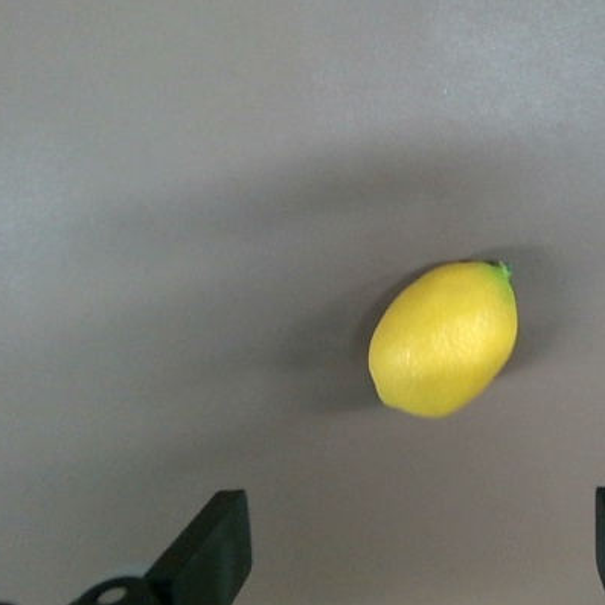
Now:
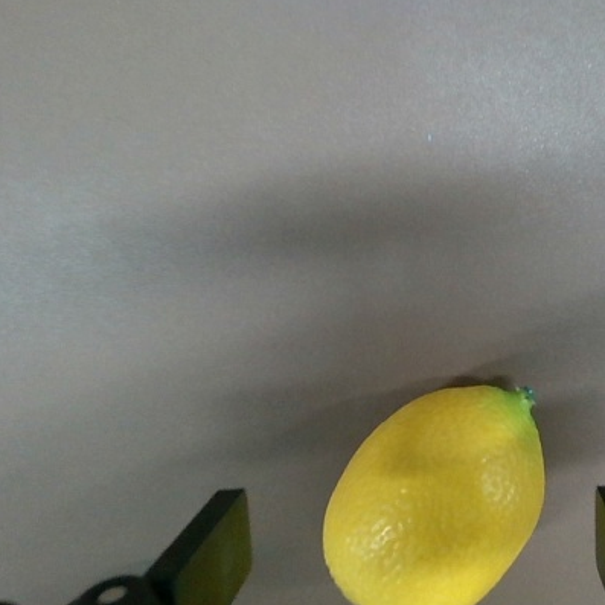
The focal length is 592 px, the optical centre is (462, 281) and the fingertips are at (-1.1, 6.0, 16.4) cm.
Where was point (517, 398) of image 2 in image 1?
[500, 270]
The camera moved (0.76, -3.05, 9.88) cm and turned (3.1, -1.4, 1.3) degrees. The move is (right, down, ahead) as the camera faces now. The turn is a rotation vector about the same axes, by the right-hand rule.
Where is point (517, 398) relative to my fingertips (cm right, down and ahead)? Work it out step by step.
Same point in image 1: (500, 270)
Lens distortion: small
Without the rotation = (500, 270) rotated by (-3.1, 1.4, -1.3) degrees = (515, 301)
Disparity in y = 301 − 398 = -97 px
Pixels from centre = 301 − 281 = 20 px
Depth = (focal length × move down − pixels from centre × move ahead) ÷ disparity = (592 × (-3.05) − 20 × 9.88) ÷ (-97) = (-1805.6 − 197.6) ÷ (-97) = -2003.2 ÷ (-97) = 20.7 cm
Right of the camera = (x − centre x) × depth ÷ focal length = (517 − 462) × 20.7 ÷ 592 = 1.9 cm
Down from the camera = (y − centre y) × depth ÷ focal length = (398 − 281) × 20.7 ÷ 592 = 4.1 cm
Offset = (right, down, depth) − fingertips = (1.9, 4.1, 20.7) − (-1.1, 6.0, 16.4) = (3.0, -1.9, 4.3) cm
Between the fingers? no
